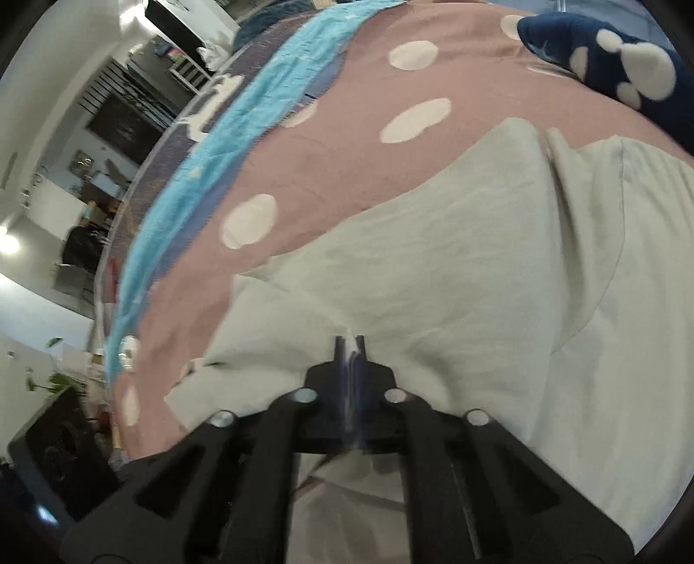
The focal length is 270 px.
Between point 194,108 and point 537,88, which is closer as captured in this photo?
point 537,88

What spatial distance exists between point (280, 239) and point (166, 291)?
18.2cm

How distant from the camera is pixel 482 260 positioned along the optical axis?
0.097 meters

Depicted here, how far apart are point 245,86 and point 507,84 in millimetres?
449

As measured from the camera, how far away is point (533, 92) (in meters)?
0.143

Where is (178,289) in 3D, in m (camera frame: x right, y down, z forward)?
(-0.194, 0.017, 0.261)

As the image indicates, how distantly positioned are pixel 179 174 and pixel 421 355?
16.81 inches

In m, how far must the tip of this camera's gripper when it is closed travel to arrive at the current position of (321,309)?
0.026

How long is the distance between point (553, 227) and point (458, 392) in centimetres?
7.9

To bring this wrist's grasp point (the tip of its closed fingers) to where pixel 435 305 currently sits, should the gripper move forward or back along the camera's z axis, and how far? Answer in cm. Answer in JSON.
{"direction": "back", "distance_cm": 2.2}

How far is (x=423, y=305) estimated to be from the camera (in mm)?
111

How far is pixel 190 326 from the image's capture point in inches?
9.01

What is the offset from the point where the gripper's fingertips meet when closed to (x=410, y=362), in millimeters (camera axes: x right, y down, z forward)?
(26, 1, -21)

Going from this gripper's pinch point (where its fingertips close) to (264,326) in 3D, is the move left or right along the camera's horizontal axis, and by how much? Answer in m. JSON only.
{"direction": "left", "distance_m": 0.050}

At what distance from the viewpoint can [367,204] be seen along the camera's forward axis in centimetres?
17.5

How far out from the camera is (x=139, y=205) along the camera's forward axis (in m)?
0.401

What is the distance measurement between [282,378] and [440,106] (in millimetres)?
238

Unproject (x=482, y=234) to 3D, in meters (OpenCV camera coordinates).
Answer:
(0.056, -0.017, 0.100)

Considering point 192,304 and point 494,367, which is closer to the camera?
point 494,367

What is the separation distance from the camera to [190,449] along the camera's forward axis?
5.1cm

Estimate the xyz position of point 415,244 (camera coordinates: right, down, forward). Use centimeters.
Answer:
(3.2, -1.4, 12.4)

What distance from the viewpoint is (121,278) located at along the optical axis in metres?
0.333

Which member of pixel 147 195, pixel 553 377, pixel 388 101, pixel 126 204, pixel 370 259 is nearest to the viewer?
pixel 553 377

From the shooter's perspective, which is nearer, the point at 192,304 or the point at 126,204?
the point at 192,304

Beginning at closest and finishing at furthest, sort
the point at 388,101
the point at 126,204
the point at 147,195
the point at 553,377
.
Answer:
the point at 553,377, the point at 388,101, the point at 147,195, the point at 126,204

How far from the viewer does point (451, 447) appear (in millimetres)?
61

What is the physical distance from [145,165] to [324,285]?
0.649 meters
